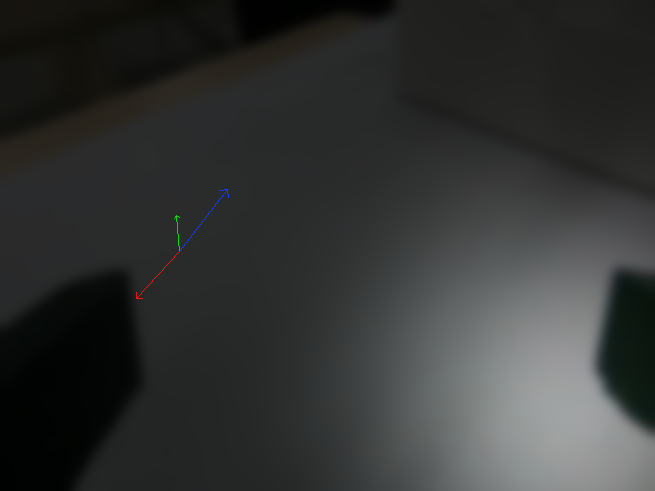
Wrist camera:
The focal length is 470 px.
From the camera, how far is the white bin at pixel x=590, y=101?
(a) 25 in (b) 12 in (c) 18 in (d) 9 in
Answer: b
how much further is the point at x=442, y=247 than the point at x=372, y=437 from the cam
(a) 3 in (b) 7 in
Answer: a
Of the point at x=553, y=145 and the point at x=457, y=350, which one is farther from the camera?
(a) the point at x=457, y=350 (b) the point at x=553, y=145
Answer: b
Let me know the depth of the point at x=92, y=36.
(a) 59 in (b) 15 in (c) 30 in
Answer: a
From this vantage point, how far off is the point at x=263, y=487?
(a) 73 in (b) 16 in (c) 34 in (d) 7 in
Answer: d
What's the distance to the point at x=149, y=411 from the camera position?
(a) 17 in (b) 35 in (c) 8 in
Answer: c
